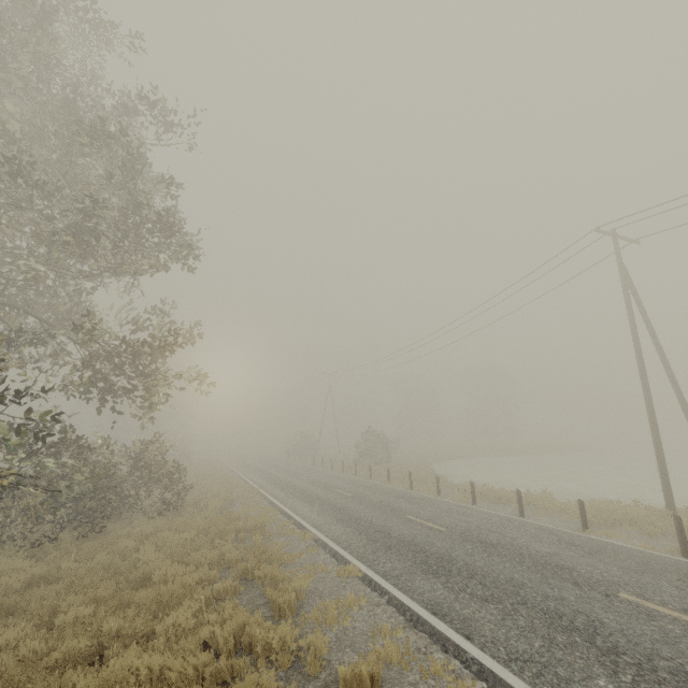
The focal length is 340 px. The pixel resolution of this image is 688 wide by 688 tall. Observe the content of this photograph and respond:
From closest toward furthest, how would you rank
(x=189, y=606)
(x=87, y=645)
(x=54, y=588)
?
1. (x=87, y=645)
2. (x=189, y=606)
3. (x=54, y=588)

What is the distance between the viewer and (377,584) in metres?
7.91

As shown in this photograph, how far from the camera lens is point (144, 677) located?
5.01 metres

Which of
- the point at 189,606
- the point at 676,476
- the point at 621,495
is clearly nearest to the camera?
the point at 189,606

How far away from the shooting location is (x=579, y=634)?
5582 millimetres

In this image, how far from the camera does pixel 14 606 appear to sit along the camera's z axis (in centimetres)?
716

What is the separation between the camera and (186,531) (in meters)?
12.1

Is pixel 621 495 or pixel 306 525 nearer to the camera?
pixel 306 525

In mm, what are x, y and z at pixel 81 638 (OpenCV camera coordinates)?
(-4366, 4884, 5715)

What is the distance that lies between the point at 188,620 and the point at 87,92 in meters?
14.8

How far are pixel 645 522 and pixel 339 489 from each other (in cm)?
1345

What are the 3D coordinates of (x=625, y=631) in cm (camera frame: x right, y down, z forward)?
(456, 467, 558)

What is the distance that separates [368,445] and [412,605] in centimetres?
2668

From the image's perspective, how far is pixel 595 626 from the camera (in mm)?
5770

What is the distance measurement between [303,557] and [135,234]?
10.4 m

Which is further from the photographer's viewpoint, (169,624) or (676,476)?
(676,476)

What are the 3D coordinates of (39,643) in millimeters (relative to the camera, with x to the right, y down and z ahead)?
(-5392, 5297, 6086)

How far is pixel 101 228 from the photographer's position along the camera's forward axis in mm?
8797

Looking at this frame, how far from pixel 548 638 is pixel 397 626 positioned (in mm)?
2455
